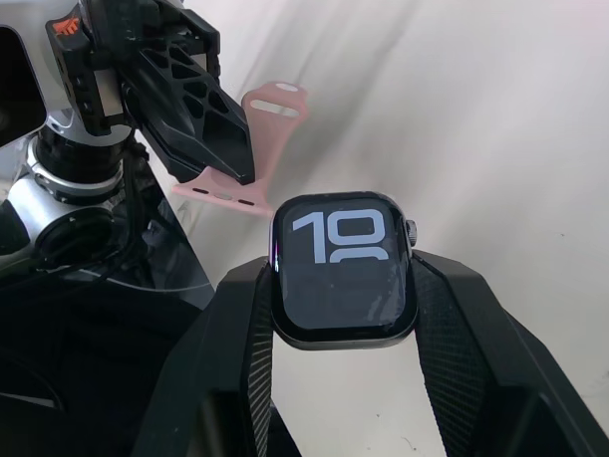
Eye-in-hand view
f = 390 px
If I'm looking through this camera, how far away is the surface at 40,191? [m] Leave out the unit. 0.282
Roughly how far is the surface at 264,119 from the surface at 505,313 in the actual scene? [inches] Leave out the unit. 4.4
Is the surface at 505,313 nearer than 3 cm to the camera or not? no
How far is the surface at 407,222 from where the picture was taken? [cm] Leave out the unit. 10.3
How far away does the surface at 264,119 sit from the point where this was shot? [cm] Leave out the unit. 14.9
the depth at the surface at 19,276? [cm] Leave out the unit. 30.7
